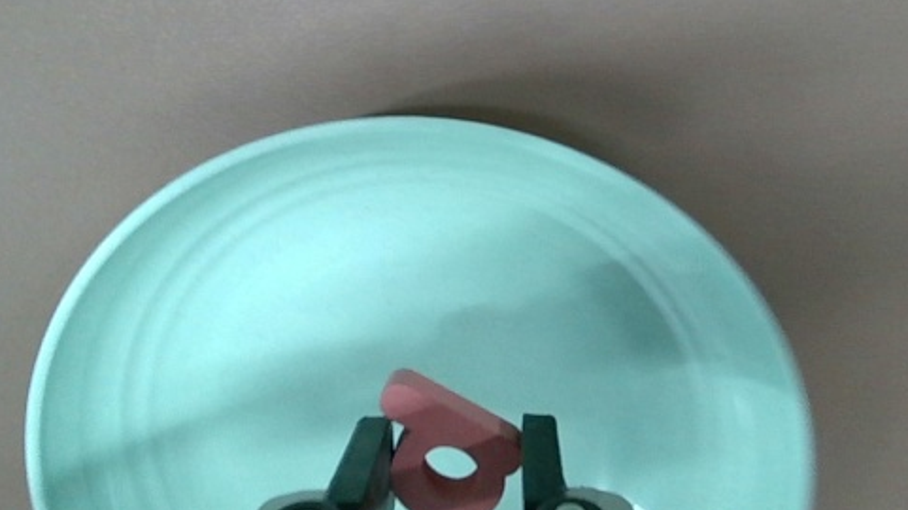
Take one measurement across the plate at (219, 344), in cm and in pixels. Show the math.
Real span ≈ 17.8 cm
Edge pixels: (43, 344), (783, 336)
Span in pixels = √((783 - 43)² + (344 - 336)²) = 740 px
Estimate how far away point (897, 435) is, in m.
0.210
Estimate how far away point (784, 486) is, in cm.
18.5
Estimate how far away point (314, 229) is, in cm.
18.9
